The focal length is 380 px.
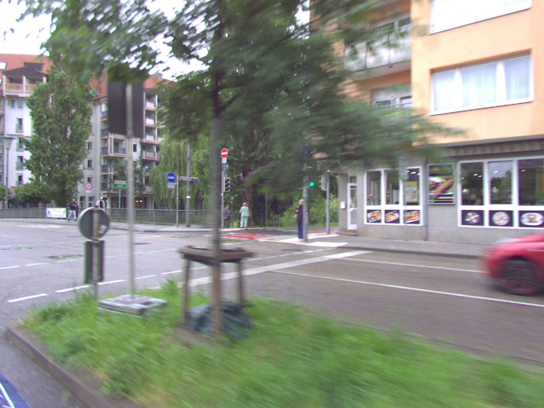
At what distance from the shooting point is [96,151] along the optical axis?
211 ft

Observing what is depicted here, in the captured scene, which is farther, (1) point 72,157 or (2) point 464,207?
(1) point 72,157

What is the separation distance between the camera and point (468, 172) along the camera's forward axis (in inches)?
118

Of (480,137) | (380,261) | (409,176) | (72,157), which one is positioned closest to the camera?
(480,137)

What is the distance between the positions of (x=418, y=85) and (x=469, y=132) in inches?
20.4

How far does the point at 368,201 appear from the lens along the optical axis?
16543 mm

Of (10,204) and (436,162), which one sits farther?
(10,204)

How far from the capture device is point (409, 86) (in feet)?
9.13

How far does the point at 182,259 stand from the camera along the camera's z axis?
37.2 ft

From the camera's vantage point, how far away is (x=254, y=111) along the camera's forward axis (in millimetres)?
3127

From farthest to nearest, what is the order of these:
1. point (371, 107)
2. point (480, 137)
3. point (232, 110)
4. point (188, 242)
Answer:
point (188, 242)
point (232, 110)
point (480, 137)
point (371, 107)

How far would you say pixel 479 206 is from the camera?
13757 millimetres

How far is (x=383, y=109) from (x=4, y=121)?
7102 cm

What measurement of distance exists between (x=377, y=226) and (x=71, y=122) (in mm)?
45750

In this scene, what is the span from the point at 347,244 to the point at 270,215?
1650 centimetres

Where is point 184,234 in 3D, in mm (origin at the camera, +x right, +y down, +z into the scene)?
(-4838, 1644, 22037)

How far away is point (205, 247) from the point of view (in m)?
14.9

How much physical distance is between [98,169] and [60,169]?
43.1ft

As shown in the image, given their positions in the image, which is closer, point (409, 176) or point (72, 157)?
point (409, 176)

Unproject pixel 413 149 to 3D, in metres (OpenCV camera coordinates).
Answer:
(1.10, -0.41, 2.87)

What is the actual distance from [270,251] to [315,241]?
3.77m

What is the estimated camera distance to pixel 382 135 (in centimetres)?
257

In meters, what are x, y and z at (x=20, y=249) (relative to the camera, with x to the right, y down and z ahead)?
(-9.03, 1.58, 14.63)
